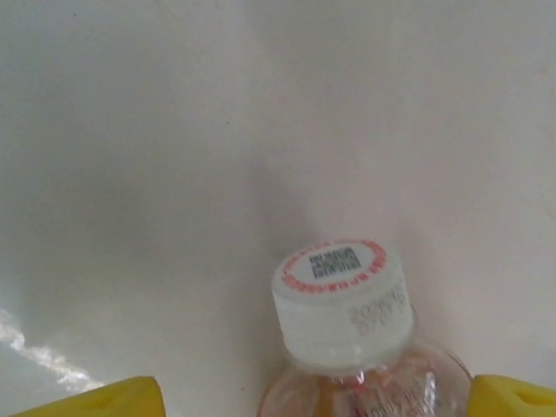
> Where along the depth axis is pixel 328,415, counting from the camera (mm)? Just the number.
101
> Which of these is closer to the viewer: pixel 547,223 or pixel 214,248?
pixel 214,248
> how far away is pixel 182,20 from the camera in this shot
In mm, please. Just the number.
108
> Say the depth of pixel 186,172. In mm, please. Just the number.
116
> In this picture, how far from the camera is pixel 507,274 (mm)? Just the number.
161
> What's the 3D distance pixel 507,274 to pixel 547,223 (mm)? Just the number.
23
> How far off is pixel 532,224 from whoever took this picture (mm)? Just the number.
159
